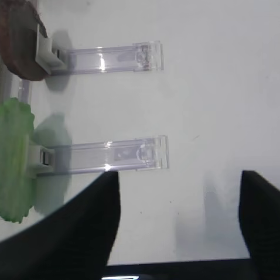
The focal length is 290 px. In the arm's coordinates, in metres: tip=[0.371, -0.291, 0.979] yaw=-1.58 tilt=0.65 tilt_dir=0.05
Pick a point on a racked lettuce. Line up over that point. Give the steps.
Racked lettuce: at (10, 157)
Going straight down, the gripper lands at: (186, 202)
Offset right in the image ≈ -0.160 m
Offset up in the image ≈ 0.038 m
Image right, in the arm's axes = (cos(yaw), sin(yaw)) = (cos(-1.58), sin(-1.58)) = (-0.009, -1.000)
Image up, in the arm's axes = (-sin(yaw), cos(yaw)) = (1.000, -0.009)
Move = offset right × image right + offset up × image up = -0.160 × (-0.009, -1.000) + 0.038 × (1.000, -0.009) = (0.039, 0.160) m
New position = tip + move = (0.371, -0.291) + (0.039, 0.160) = (0.410, -0.131) m
Distance to move = √(0.039² + 0.160²) = 0.165 m
Lined up to begin with (within 0.02 m)? 0.165 ≥ 0.02, so no
